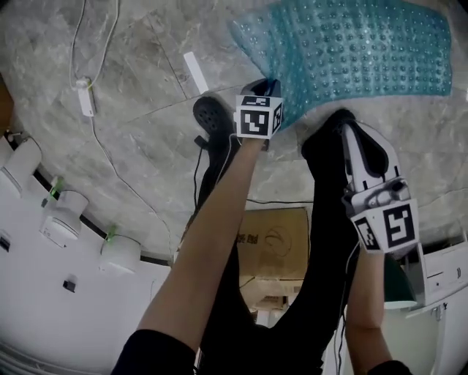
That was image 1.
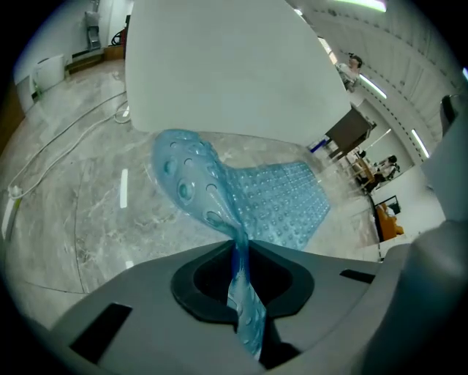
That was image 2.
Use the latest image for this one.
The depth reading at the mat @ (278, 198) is 0.454 m.
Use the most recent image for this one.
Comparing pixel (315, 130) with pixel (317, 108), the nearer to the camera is pixel (317, 108).
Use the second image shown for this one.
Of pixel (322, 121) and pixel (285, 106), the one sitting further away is pixel (322, 121).
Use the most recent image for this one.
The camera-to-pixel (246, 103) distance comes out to 0.398 m.
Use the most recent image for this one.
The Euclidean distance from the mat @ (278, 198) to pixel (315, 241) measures 0.301 m.
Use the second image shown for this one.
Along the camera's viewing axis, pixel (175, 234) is 0.248 m out.
